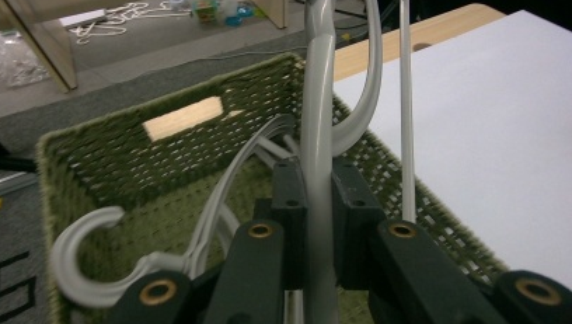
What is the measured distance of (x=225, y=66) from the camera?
160.5 centimetres

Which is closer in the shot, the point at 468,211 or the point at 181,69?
the point at 468,211

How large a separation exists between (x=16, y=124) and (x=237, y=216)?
158.7 centimetres

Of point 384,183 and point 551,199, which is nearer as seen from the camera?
point 384,183

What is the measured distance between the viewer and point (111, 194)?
0.34 metres

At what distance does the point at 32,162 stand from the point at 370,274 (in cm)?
148.2

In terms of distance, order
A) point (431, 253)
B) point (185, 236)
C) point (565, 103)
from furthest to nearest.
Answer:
point (565, 103), point (185, 236), point (431, 253)

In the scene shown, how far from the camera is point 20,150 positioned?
4.197 feet

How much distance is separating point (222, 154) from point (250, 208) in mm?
80

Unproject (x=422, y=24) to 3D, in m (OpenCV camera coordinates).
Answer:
(0.281, -0.282, 0.618)

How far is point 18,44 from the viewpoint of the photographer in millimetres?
1737

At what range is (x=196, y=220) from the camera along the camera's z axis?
33.8cm

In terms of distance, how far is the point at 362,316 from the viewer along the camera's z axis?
28.0 centimetres

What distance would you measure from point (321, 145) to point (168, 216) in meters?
0.29

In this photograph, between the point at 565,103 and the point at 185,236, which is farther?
the point at 565,103

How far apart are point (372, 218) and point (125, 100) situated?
5.333 ft

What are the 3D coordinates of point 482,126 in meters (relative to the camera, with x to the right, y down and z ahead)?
(0.279, -0.050, 0.426)

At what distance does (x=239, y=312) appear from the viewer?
0.05 metres

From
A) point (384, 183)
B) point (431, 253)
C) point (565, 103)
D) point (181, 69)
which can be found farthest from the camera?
point (181, 69)

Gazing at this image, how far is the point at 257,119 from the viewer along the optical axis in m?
0.37

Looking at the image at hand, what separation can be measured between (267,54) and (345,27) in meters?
0.50

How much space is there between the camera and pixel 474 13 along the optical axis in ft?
2.12

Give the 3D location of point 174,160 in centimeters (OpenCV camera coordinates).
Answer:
(-12.9, -0.2, 35.2)
